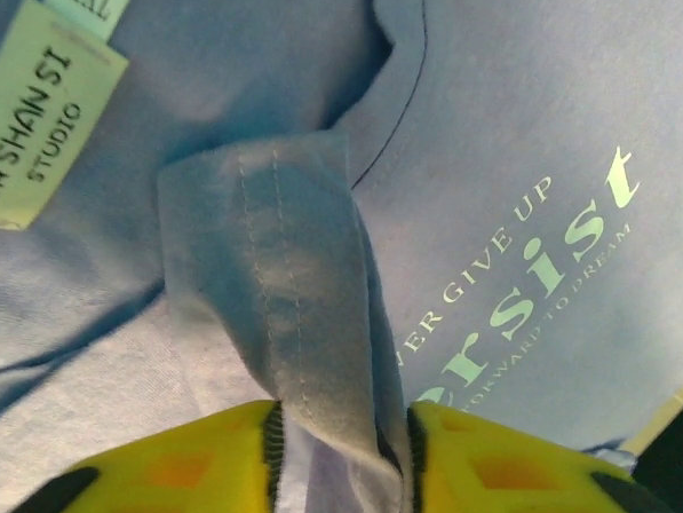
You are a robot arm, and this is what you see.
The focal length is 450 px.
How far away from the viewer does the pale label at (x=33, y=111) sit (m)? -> 0.076 m
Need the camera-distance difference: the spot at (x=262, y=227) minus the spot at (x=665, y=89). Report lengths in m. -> -0.094 m
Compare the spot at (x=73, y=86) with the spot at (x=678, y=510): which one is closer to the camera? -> the spot at (x=73, y=86)
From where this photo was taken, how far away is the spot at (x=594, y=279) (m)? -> 0.238 m
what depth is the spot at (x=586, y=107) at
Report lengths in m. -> 0.161 m
